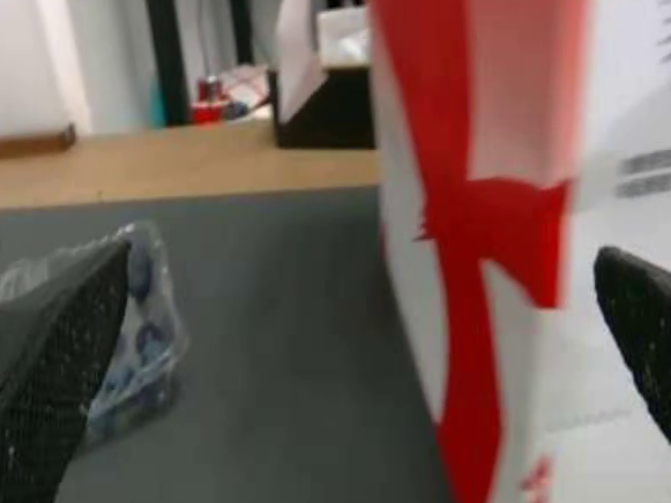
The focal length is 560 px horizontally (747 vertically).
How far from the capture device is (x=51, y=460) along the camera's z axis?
0.086 meters

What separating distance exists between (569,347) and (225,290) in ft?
1.132

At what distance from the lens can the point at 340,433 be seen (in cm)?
34.1

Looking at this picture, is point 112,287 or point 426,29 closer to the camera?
point 112,287

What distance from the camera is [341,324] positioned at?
422 millimetres

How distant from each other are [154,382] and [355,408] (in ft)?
0.442

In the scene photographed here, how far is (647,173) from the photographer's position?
0.518ft

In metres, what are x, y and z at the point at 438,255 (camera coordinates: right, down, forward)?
(0.043, 0.001, 0.241)

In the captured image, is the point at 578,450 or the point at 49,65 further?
the point at 49,65

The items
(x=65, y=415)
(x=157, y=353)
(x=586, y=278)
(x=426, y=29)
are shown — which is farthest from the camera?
(x=157, y=353)

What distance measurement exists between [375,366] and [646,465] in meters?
0.206

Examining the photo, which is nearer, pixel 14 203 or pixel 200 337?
pixel 200 337

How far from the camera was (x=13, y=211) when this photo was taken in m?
0.661

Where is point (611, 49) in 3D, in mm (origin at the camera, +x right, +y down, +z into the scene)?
(70, -39, 144)

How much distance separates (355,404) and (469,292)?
6.33 inches

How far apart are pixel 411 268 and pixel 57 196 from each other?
0.551 meters

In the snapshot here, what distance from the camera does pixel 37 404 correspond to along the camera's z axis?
81mm

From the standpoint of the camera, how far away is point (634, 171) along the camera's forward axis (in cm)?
15.7

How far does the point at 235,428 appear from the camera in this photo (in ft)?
1.150

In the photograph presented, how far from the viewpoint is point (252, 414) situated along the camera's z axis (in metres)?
0.360

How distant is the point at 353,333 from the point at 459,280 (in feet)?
0.645

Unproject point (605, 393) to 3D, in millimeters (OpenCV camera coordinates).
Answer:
(85, 34, 180)

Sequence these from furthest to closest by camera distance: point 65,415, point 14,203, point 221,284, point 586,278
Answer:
point 14,203, point 221,284, point 586,278, point 65,415
